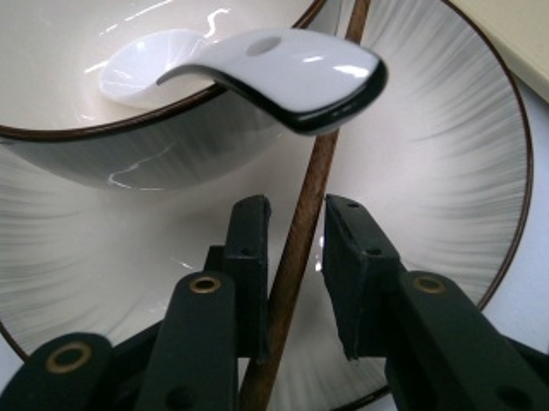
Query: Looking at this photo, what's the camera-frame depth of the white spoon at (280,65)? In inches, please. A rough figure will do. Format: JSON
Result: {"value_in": 2}
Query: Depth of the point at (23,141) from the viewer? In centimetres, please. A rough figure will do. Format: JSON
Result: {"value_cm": 7}
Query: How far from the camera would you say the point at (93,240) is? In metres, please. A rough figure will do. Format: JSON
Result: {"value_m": 0.14}
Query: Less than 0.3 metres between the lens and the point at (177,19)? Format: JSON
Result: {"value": true}
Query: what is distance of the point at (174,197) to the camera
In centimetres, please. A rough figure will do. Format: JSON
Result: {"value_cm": 14}
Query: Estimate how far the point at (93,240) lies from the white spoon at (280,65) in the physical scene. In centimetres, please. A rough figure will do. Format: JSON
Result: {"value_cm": 11}
